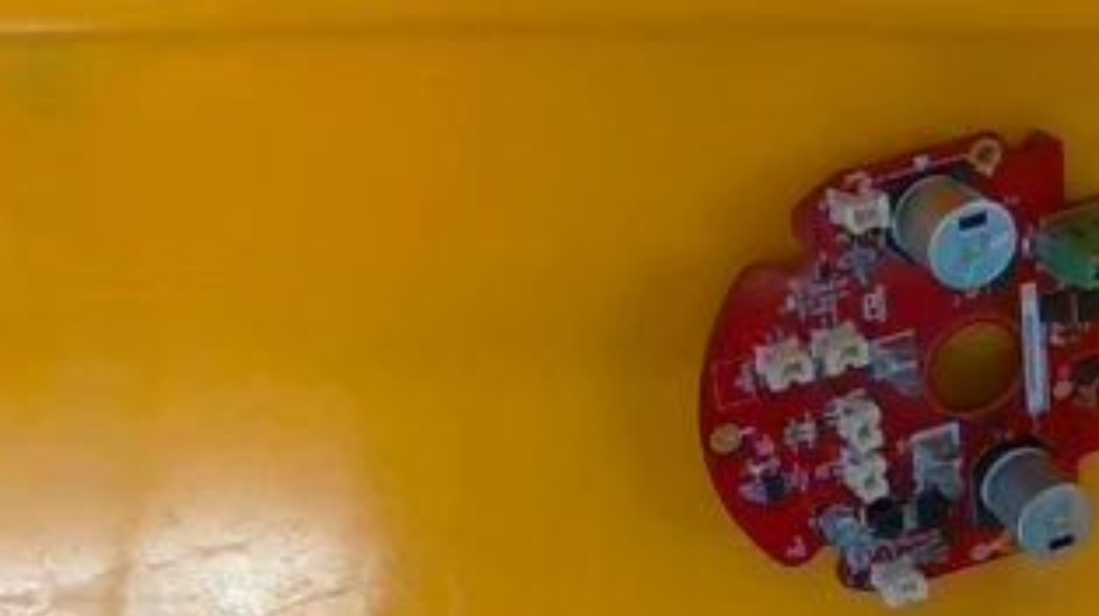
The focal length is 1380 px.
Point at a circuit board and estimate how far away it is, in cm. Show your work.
Location: (845, 397)
Edge pixels: (748, 534), (1035, 247)
Size in the image = √((1035 - 748)² + (534 - 247)²) = 406 px
Real size ≈ 7.6 cm
Distance from the camera = focal length × real size / size in the image = 1380 × 7.6 / 406 = 25.8 cm
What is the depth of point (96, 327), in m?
0.264
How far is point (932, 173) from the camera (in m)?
0.240
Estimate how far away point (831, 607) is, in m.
0.288
